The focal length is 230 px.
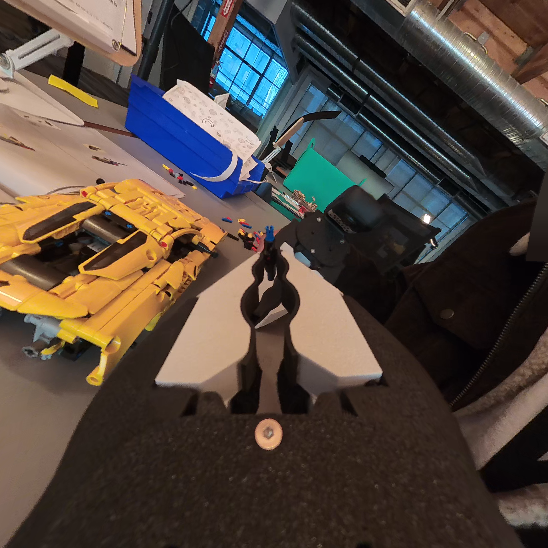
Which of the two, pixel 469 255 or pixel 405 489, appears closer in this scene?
pixel 405 489

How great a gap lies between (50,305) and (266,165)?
1.416 m

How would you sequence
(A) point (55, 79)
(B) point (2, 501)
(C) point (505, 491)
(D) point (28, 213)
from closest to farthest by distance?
(B) point (2, 501) → (D) point (28, 213) → (C) point (505, 491) → (A) point (55, 79)

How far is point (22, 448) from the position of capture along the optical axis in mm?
108

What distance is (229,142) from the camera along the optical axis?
594 mm

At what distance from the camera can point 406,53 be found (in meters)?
3.783

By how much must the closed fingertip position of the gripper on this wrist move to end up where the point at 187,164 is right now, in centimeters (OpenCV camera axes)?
(-19.3, -23.2, 36.4)

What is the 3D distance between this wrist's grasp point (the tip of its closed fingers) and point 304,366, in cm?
9.4

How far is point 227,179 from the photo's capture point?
50.7cm

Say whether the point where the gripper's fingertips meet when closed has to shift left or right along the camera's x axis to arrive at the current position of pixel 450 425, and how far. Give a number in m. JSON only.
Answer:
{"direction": "right", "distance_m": 0.042}

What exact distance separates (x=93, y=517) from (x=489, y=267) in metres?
0.346

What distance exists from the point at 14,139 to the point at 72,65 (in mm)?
2309

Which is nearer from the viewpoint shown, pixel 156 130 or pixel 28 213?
pixel 28 213

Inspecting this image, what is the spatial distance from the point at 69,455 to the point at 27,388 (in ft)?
0.383

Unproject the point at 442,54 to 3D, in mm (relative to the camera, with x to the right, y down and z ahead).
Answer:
(1890, -2466, 2582)

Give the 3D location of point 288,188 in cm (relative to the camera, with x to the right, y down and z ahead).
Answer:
(9.1, -53.4, 143.1)

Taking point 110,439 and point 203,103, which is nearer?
point 110,439

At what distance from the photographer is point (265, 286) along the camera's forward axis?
271 millimetres

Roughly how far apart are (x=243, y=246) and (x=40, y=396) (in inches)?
12.79

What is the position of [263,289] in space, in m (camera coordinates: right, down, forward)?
(-0.013, 0.018, 0.271)

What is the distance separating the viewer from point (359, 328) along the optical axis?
0.081 metres

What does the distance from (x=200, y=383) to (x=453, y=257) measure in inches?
13.19

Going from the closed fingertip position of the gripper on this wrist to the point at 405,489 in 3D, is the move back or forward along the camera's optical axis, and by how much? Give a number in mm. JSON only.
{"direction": "back", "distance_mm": 110}

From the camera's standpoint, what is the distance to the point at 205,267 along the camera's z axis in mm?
300

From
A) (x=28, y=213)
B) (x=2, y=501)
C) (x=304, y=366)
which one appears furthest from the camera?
(x=28, y=213)

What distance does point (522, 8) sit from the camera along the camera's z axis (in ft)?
8.134

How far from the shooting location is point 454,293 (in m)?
0.263
